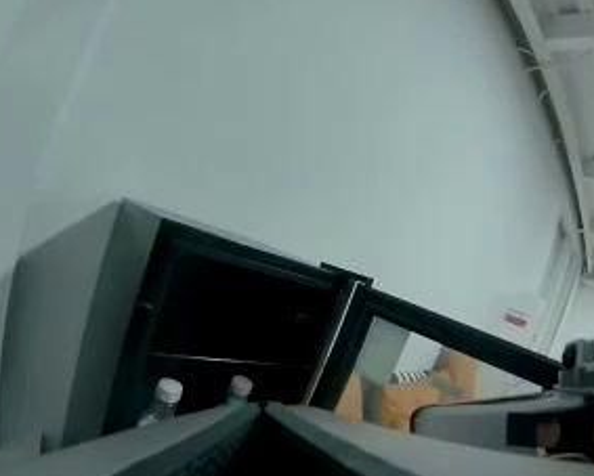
Operator: Is point (448, 248) located more distant from the camera compared to point (517, 420)? (yes/no)
Robot: Yes.
Operator: Point (448, 248) from point (57, 426), distance (centimeters)? Round it.
Robot: 168
Operator: If you measured from the camera, would point (158, 365) or point (324, 36) be closer?
Robot: point (158, 365)
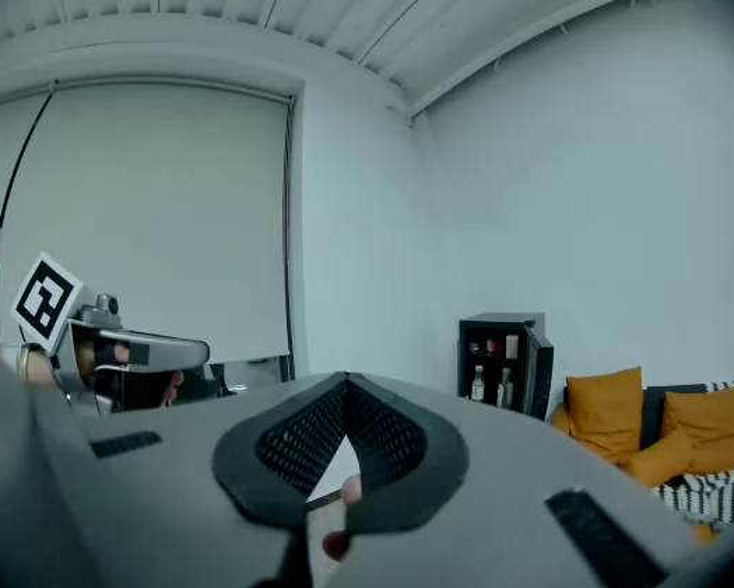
Operator: Is point (249, 128) located more distant from the camera compared to point (420, 359)? (yes/no)
Robot: No.
Operator: Point (390, 333) from point (316, 308), distance (centimeters)? Round it.
Robot: 51
Operator: If you measured from the camera, would point (355, 74) or point (168, 160) be closer?
Robot: point (168, 160)
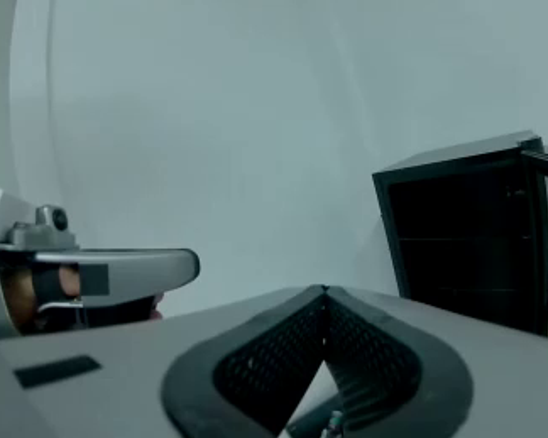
Operator: Is point (398, 87) located more distant from the camera compared to point (460, 163)? (yes/no)
Robot: Yes.
Operator: Point (371, 71) from point (460, 163), distance (centimeters)? Round it.
Robot: 57
Operator: If you measured from the camera, would point (518, 124) or point (215, 27) be closer?
Robot: point (518, 124)
